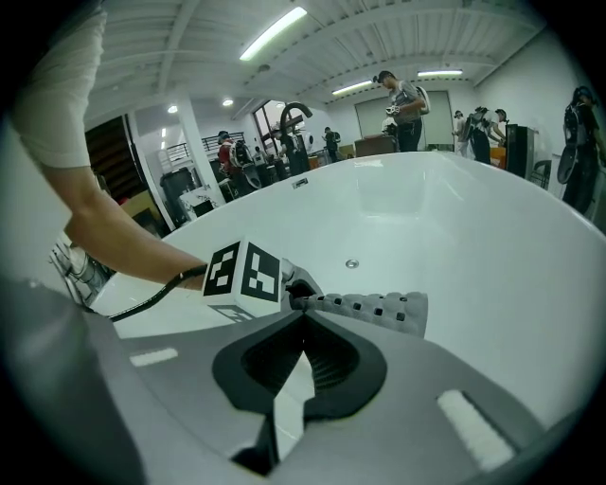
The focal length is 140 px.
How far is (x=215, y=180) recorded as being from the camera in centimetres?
215.0

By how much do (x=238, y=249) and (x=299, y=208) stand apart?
531 mm

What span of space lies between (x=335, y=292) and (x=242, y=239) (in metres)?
0.544

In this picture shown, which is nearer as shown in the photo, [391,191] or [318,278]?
[318,278]

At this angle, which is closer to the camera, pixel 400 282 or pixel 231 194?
pixel 400 282

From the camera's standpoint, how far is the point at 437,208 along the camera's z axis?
69.0 centimetres

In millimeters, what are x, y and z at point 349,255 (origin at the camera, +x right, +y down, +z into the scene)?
(242, 82, 767)

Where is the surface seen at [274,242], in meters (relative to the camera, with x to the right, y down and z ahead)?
(-0.129, 0.010, 0.564)

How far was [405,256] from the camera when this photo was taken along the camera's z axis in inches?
24.74

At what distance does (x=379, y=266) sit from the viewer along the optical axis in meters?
0.637

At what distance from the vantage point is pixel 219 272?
5.60 inches

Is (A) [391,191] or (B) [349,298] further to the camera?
(A) [391,191]

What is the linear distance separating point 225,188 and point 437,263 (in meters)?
3.018

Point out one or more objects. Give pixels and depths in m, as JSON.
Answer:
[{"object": "round metal fitting", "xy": [352, 263], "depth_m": 0.708}, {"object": "mat", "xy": [379, 309], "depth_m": 0.172}]

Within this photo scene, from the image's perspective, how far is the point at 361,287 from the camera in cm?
57.8

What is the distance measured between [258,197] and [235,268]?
40.3 cm

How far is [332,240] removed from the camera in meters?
0.850

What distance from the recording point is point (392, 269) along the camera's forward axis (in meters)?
0.598
